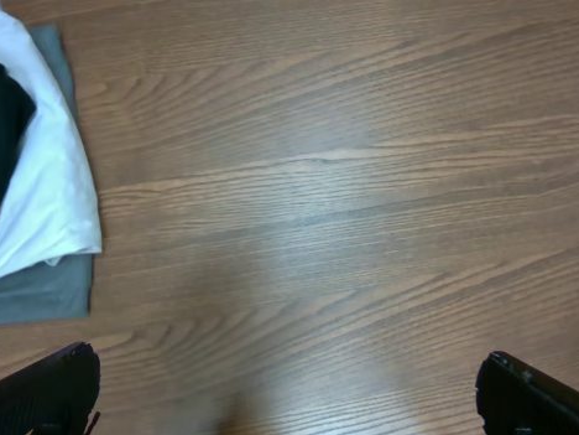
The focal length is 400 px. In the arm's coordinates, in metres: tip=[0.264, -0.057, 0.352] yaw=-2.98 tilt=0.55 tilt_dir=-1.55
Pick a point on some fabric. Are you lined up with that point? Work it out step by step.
Fabric: at (46, 227)
Where the gripper would land: (262, 282)
Error right in the picture ≈ -0.210 m
Error up in the picture ≈ 0.054 m
Picture right, in the arm's axes = (cos(yaw), sin(yaw)) = (cos(-2.98), sin(-2.98)) = (-0.987, -0.161)
Picture up, in the arm's axes = (-sin(yaw), cos(yaw)) = (0.161, -0.987)
Move = error right * picture right + error up * picture up = -0.210 * (-0.987, -0.161) + 0.054 * (0.161, -0.987) = (0.216, -0.019) m
Goal = tip + move = (0.264, -0.057) + (0.216, -0.019) = (0.480, -0.076) m
Length of the move = sqrt(0.216^2 + (-0.019)^2) = 0.217 m
Lined up (within 0.02 m)? 0.217 >= 0.02, so no
